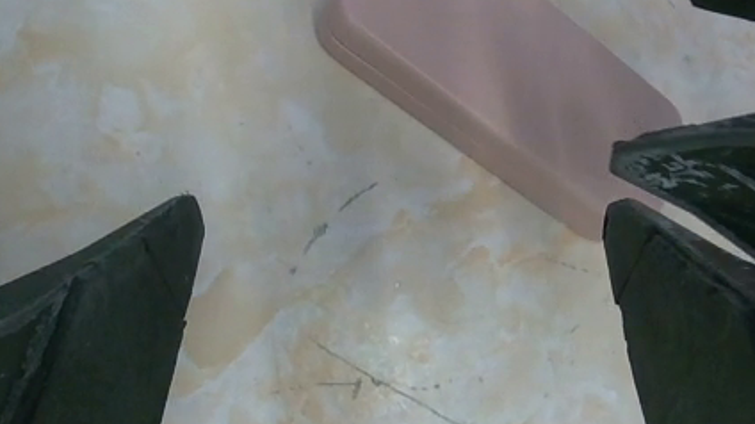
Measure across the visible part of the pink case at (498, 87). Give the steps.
Actual size ≈ 7.1 cm
Endpoints: (456, 146), (556, 9)
Size in the image = √((556 − 456)² + (146 − 9)²) = 170 px
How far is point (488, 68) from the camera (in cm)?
27.0
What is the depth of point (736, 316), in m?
0.091
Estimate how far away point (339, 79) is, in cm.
27.6
